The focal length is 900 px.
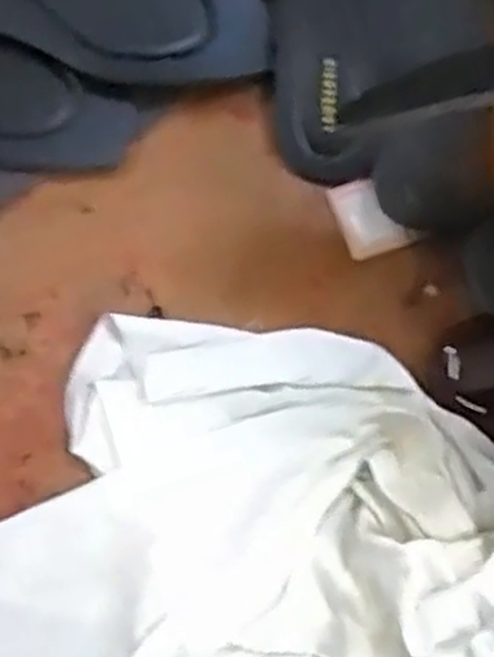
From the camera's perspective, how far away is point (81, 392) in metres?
0.433

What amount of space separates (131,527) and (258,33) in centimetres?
26.8

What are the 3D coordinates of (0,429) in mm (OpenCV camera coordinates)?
(-122, 50, 436)

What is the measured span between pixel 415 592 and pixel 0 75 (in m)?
0.327

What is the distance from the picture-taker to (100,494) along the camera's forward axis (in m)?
0.419

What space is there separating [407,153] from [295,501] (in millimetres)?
184

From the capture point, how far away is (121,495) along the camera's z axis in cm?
41.9

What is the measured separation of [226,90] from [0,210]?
5.29 inches

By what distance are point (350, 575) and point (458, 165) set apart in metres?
0.206

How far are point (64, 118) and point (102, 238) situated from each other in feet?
0.216

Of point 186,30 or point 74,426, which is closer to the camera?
point 74,426

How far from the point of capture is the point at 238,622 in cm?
40.3

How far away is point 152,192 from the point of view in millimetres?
472

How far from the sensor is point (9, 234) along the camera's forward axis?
0.462m

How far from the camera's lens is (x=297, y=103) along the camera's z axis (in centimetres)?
48.3

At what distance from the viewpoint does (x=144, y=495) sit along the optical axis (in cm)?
41.9

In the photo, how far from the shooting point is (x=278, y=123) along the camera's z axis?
48.2 centimetres

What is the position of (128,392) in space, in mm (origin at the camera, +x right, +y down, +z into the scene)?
(-58, 32, 435)

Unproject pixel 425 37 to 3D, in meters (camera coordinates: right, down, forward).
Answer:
(0.095, -0.156, 0.503)
